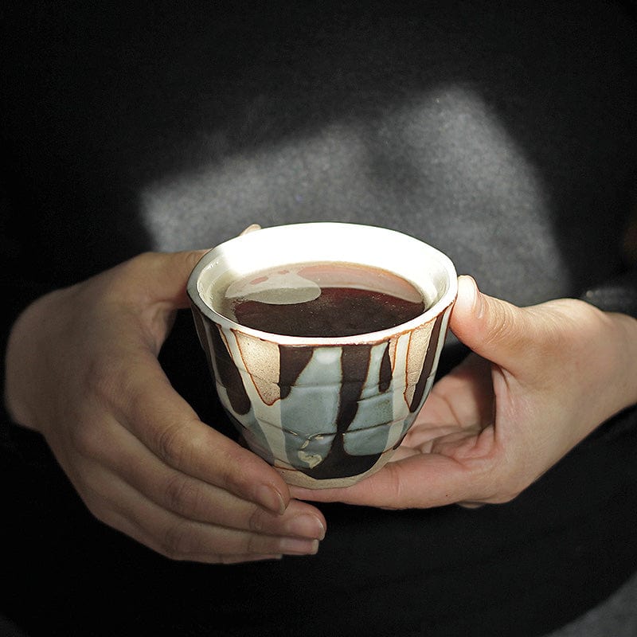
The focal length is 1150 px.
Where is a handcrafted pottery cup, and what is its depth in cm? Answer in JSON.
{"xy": [324, 375], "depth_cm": 34.3}
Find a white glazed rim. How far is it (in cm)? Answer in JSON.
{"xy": [310, 233], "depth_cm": 40.6}
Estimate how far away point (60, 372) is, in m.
0.447
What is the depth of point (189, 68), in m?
0.515
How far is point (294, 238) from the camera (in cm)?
40.6
